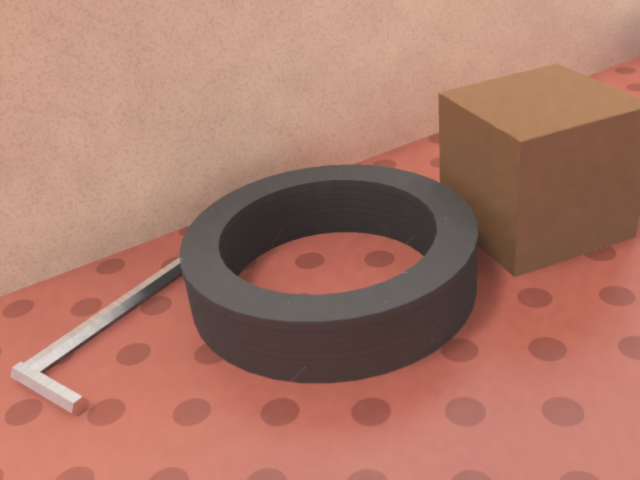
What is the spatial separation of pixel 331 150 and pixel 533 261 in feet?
0.389

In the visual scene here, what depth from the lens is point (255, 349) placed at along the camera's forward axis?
229 mm

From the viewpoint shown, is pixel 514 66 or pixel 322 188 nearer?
pixel 322 188

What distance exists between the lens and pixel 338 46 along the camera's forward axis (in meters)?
0.326

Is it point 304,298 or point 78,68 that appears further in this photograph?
point 78,68

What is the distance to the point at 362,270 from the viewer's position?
0.279 m

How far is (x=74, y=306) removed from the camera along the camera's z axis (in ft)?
0.911

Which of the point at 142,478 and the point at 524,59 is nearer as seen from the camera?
the point at 142,478

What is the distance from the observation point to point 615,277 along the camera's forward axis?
0.260m

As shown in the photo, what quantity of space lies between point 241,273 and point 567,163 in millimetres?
125

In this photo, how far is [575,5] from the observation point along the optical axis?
0.396 meters

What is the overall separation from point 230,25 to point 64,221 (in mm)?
101

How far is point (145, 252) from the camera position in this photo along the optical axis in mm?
306

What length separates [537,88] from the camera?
274 millimetres

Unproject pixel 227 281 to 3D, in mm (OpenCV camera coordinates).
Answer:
(-30, 13, 239)

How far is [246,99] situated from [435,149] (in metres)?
0.101

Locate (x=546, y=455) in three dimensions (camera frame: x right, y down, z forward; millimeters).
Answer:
(60, 57, 197)
